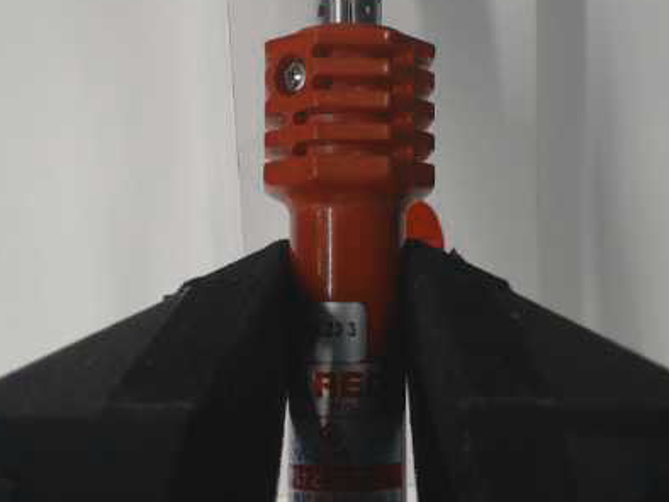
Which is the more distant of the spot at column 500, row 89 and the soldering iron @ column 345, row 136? The spot at column 500, row 89
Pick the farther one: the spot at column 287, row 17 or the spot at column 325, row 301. The spot at column 287, row 17
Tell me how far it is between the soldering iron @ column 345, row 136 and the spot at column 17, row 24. 0.09 m
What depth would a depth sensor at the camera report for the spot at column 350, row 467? 0.15 m
